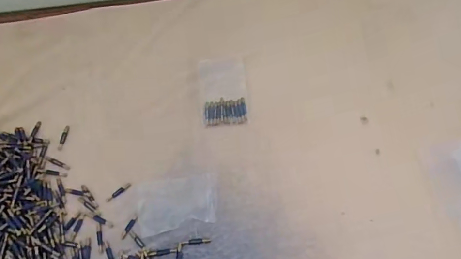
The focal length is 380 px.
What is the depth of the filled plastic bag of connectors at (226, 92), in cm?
63.0
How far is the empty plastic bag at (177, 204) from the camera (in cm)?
54.0
